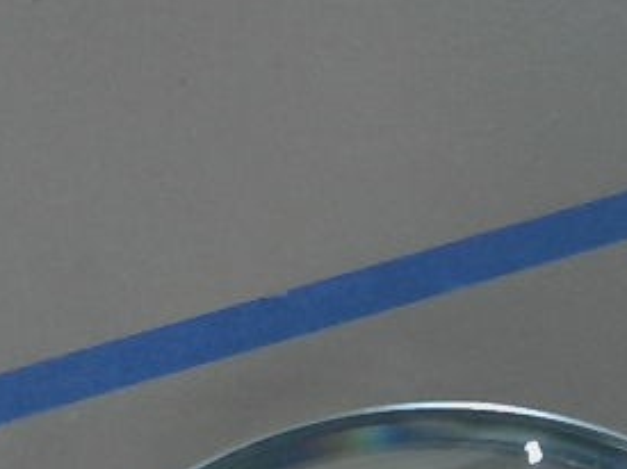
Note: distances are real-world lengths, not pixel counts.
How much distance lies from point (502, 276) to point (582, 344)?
0.022 meters

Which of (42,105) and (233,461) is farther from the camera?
(42,105)

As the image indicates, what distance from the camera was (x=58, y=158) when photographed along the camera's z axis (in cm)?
23.3

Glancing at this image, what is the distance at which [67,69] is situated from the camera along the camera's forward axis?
9.37 inches

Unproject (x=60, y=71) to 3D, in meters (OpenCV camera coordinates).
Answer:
(-0.054, -0.035, 0.238)

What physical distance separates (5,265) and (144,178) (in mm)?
34

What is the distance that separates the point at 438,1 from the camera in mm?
238

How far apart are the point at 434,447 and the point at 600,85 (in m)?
0.088

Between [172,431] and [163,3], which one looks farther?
[163,3]

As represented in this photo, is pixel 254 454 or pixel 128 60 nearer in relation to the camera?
pixel 254 454

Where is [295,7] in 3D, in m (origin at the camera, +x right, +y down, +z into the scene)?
(-0.004, -0.050, 0.239)

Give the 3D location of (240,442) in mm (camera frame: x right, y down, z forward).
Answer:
(-15, 43, 217)

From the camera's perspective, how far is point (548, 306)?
221 mm

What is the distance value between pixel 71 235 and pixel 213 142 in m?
0.036

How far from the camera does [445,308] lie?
222 mm

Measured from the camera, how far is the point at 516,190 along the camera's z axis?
227mm

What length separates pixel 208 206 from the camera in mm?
229

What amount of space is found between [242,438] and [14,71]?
0.094 metres

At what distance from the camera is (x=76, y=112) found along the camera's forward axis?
9.28 inches

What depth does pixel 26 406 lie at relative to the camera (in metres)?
0.221

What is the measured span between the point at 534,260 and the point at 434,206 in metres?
0.025
